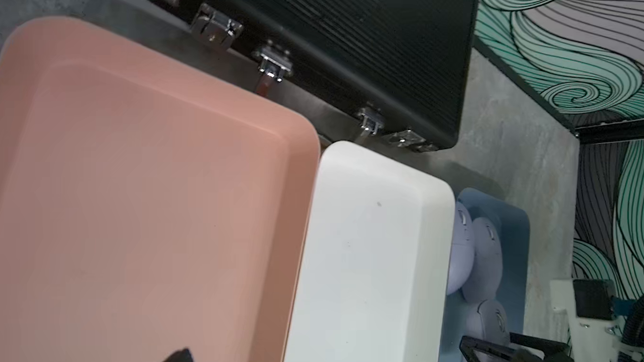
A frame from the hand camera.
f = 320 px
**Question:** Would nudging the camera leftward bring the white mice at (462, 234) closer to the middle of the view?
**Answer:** no

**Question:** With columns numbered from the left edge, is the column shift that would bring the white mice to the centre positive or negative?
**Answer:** negative

